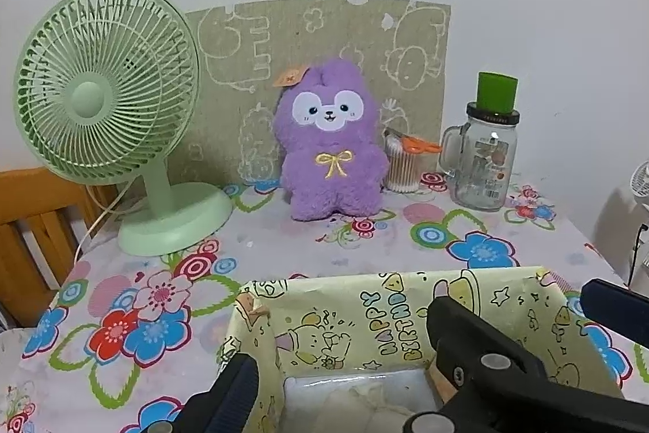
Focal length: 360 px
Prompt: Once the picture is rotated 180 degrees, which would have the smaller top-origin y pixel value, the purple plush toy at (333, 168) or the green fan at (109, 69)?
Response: the purple plush toy

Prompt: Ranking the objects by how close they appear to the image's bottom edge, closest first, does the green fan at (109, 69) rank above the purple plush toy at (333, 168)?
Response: no

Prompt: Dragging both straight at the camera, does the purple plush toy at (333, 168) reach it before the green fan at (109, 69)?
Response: no

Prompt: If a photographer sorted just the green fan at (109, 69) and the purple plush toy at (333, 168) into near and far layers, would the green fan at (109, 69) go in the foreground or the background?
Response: the foreground

